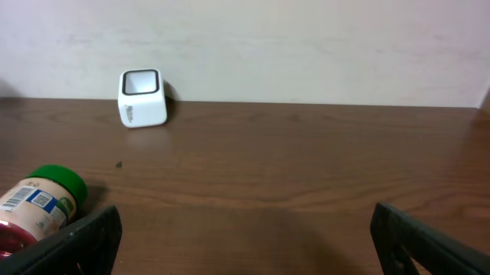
[INFO] the jar @ <41, 202> sideways distance from gripper: left by 20.2 cm
[INFO] the jar @ <41, 202> ahead of fingertips along the gripper's axis: 12.3 cm
